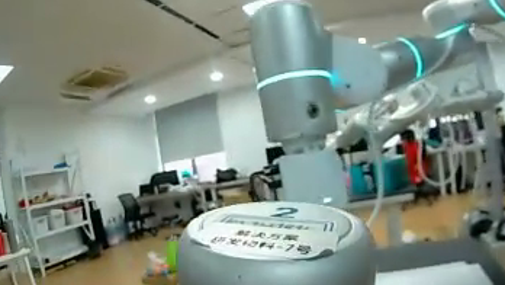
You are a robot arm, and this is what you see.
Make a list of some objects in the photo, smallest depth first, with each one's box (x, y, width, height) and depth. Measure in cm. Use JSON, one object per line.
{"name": "white desk", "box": [345, 190, 70, 56], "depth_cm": 144.8}
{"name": "black office chair", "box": [118, 193, 40, 45], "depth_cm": 520.5}
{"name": "black monitor", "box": [151, 170, 29, 16], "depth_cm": 551.2}

